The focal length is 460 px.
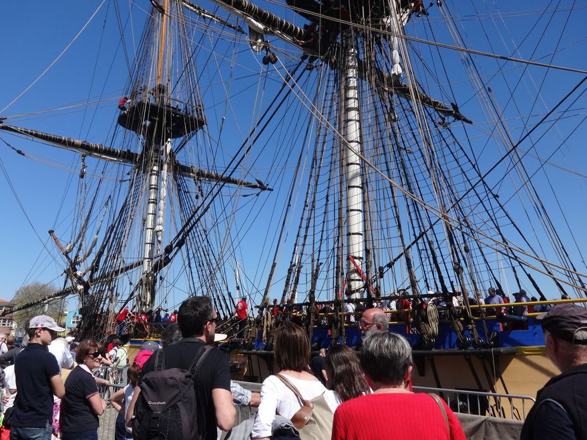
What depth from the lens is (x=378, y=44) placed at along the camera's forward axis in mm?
12906

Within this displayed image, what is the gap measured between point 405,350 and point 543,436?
486 mm

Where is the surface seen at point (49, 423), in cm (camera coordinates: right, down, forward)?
(-179, 149, 332)

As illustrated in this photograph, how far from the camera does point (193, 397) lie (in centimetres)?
213

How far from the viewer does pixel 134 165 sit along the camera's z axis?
23155 mm

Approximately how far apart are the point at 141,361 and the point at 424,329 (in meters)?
4.37

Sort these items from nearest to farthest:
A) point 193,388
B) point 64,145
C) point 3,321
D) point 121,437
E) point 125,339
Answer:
point 193,388
point 121,437
point 125,339
point 64,145
point 3,321

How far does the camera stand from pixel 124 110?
21929 mm

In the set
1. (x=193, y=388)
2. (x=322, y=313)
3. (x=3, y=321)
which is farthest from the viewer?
(x=3, y=321)

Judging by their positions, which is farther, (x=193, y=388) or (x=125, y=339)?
(x=125, y=339)

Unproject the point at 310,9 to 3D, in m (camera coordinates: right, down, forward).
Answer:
(0.51, -6.26, 13.66)

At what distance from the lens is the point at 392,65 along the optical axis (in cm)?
1012

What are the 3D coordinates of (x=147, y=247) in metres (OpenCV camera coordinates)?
(-6.99, 1.32, 21.76)

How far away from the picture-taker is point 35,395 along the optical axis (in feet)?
10.5

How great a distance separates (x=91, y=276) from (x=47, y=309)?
2781 centimetres

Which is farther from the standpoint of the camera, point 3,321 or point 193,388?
point 3,321

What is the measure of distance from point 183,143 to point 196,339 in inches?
890

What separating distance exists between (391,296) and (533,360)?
2.08 m

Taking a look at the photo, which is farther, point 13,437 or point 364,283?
point 364,283

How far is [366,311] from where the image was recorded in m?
4.30

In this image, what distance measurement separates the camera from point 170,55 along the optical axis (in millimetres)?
21926

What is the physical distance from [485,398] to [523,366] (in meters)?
0.81

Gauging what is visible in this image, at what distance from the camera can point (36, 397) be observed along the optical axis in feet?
10.5
